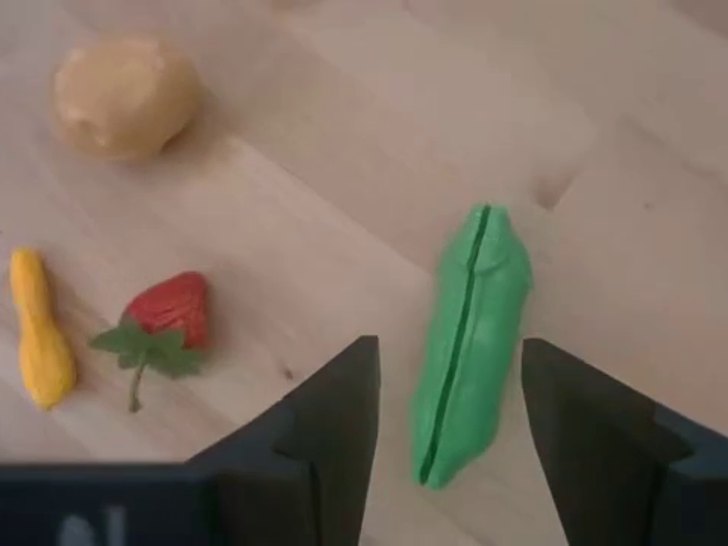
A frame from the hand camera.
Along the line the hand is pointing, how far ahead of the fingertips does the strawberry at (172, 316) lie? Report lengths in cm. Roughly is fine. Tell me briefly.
7 cm more.

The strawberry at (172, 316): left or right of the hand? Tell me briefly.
The answer is left.

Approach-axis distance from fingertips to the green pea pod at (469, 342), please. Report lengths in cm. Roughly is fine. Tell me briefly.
That'd be 5 cm.

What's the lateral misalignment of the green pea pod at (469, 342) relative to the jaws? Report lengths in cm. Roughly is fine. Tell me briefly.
Best guess: 1 cm to the right.

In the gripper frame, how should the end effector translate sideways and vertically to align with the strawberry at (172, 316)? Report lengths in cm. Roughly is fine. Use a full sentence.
Move the gripper 10 cm to the left and 3 cm down.

